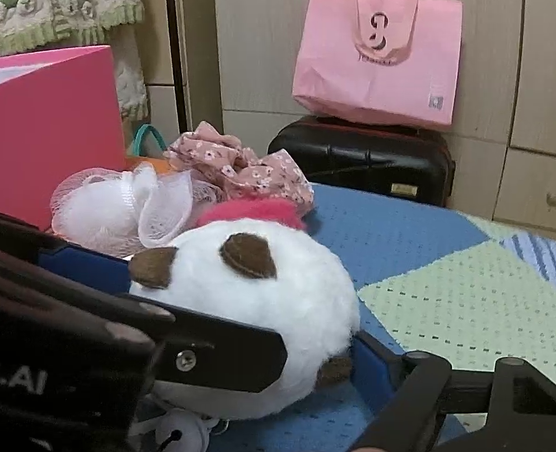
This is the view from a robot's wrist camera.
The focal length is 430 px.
pixel (x=418, y=28) z distance from camera: 73.5 centimetres
nearer of pixel (x=263, y=274) and pixel (x=114, y=318): pixel (x=114, y=318)
pixel (x=456, y=303) camera depth: 21.5 centimetres
depth reading for pixel (x=273, y=334): 11.1 centimetres
